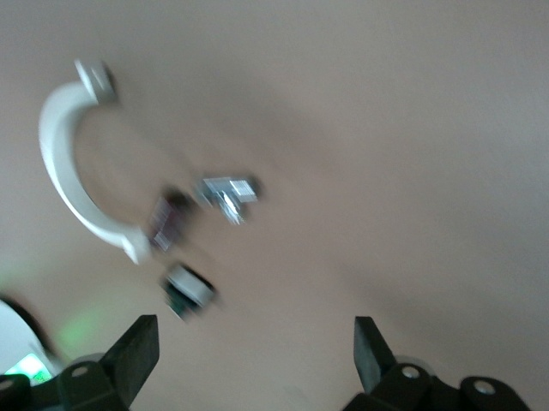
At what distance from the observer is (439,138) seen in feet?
0.806

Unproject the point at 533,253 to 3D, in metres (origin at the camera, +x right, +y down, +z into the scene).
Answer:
(0.199, 0.035, 0.256)

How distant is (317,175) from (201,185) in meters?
0.109

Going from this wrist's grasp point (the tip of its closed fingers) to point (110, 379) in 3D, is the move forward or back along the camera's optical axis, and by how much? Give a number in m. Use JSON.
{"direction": "back", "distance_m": 0.058}

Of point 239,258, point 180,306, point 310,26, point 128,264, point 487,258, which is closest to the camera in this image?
point 310,26

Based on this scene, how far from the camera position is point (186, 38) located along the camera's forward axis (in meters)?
0.277

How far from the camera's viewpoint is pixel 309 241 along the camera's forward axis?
0.314 m

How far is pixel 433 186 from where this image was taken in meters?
0.260

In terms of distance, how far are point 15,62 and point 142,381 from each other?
373 millimetres

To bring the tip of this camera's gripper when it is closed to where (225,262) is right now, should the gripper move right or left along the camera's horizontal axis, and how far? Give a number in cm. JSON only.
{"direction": "left", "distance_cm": 4.5}

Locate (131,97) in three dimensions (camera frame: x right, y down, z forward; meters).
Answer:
(-0.139, -0.107, 0.315)

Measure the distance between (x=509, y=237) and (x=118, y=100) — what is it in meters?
0.365

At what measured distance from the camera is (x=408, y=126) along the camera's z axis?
9.81 inches

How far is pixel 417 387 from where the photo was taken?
9.8 centimetres

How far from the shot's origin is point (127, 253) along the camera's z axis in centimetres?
39.9

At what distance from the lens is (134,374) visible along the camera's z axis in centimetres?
12.5

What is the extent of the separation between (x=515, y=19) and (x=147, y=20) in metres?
0.274

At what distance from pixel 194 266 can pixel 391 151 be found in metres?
0.241

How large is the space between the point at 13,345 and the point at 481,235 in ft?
2.108

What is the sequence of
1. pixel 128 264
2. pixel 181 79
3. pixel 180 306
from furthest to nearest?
pixel 128 264 > pixel 180 306 > pixel 181 79

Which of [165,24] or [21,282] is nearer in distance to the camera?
[165,24]

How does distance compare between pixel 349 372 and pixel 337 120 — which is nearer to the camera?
pixel 337 120

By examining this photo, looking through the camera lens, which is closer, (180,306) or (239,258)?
(239,258)

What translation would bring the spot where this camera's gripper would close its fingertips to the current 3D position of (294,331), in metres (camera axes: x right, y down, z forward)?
(0.029, 0.072, 0.199)

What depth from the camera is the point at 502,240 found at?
0.850 ft

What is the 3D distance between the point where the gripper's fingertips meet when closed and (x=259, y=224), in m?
0.167

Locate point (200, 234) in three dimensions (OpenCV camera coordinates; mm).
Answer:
(-81, 27, 353)
